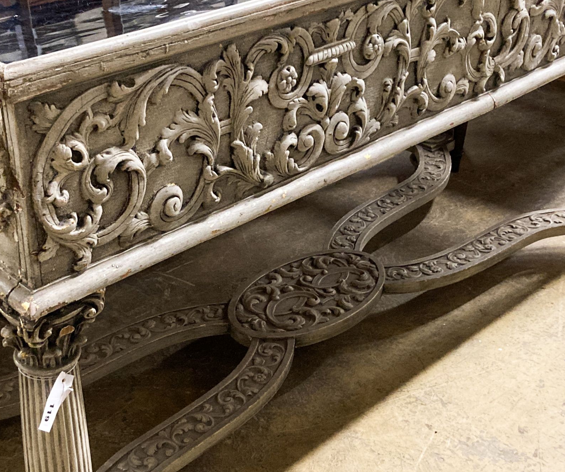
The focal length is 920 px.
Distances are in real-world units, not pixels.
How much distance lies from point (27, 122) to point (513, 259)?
2.12 metres

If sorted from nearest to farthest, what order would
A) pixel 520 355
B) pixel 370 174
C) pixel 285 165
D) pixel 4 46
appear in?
1. pixel 4 46
2. pixel 285 165
3. pixel 520 355
4. pixel 370 174

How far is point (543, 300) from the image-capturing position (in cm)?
274

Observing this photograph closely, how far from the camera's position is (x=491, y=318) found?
2648 mm

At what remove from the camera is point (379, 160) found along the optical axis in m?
1.73

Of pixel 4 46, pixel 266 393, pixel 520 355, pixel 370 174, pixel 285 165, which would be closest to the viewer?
pixel 4 46

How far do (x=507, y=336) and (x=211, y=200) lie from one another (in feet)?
4.58

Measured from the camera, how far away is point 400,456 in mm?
2129

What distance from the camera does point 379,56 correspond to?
1.61m

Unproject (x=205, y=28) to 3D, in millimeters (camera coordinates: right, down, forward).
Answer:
(-105, -284, 1258)

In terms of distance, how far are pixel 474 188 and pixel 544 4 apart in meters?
1.44

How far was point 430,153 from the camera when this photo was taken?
10.4ft

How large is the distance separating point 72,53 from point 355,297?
4.51 feet

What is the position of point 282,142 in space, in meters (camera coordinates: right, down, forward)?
(0.00, -0.15, 1.50)

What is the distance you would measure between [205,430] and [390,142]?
0.71 m

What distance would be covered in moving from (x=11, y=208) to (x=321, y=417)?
125cm

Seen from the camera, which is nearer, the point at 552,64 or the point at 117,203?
the point at 117,203

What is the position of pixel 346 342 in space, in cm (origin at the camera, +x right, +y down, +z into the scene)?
(17, 29, 252)

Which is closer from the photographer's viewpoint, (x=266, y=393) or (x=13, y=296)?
(x=13, y=296)

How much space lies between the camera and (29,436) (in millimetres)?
1415

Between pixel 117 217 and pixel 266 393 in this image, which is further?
pixel 266 393

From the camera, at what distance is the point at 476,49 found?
1852mm

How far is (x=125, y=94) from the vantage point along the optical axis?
1.21 m
